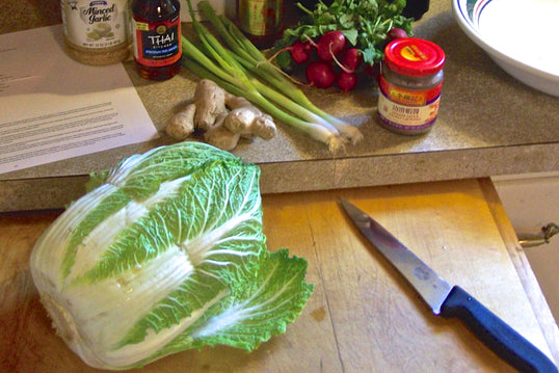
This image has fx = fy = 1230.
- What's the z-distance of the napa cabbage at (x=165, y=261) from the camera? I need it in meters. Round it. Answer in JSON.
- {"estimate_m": 1.19}
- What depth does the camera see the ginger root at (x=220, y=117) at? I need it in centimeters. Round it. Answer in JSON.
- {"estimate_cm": 139}
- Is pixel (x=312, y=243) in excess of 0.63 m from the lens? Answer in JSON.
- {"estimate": true}
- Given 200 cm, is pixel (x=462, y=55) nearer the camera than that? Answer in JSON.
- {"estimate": true}
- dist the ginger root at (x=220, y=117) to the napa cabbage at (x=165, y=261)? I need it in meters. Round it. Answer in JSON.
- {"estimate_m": 0.25}
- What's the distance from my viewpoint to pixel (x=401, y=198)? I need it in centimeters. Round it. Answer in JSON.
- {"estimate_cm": 141}
